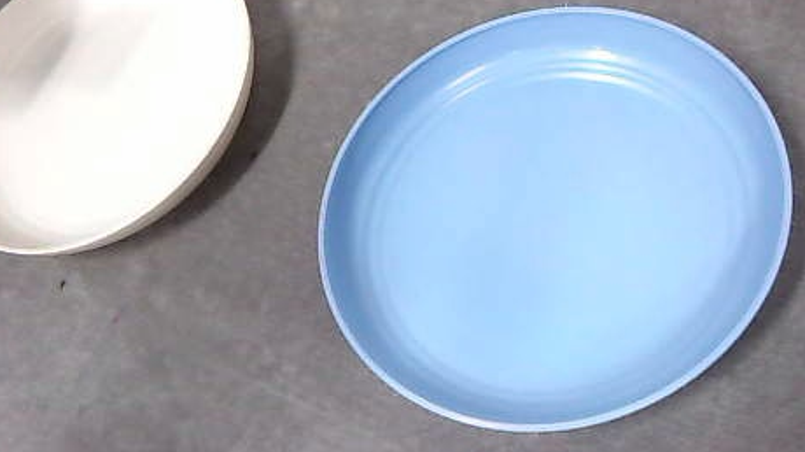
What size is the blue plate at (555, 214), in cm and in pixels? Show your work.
Physical span: about 19.7 cm
Opposite edges: (321, 218), (788, 218)
Span in pixels = 788 - 321 = 467 px
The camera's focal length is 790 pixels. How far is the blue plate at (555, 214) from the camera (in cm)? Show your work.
Distance = focal length * physical span / span in pixels = 790 * 19.7 / 467 = 33.3 cm
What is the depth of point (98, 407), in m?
0.388
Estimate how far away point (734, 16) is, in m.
0.373
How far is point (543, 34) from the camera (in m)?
0.374
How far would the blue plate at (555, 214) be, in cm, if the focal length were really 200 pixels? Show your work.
Distance = focal length * physical span / span in pixels = 200 * 19.7 / 467 = 8.4 cm
